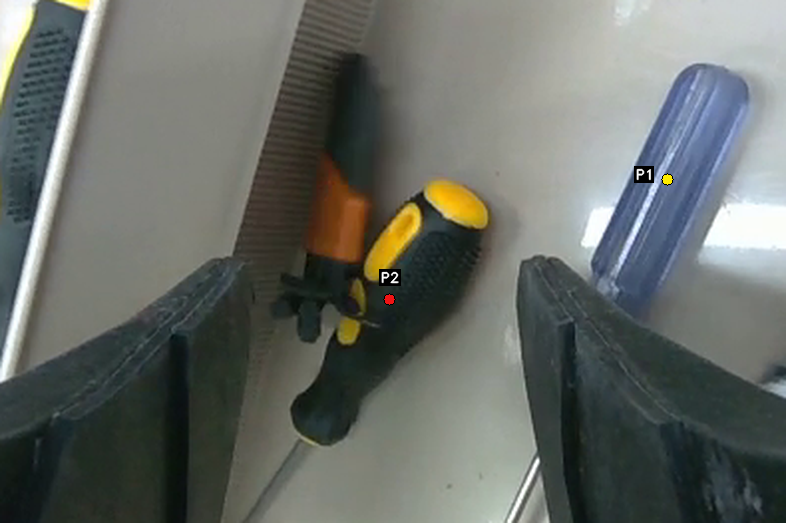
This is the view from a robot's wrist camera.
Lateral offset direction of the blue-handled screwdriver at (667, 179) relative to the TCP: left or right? Right
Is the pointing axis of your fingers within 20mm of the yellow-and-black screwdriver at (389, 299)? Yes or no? No
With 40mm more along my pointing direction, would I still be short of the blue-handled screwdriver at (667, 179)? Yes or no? No
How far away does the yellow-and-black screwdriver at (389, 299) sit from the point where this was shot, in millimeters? 189mm
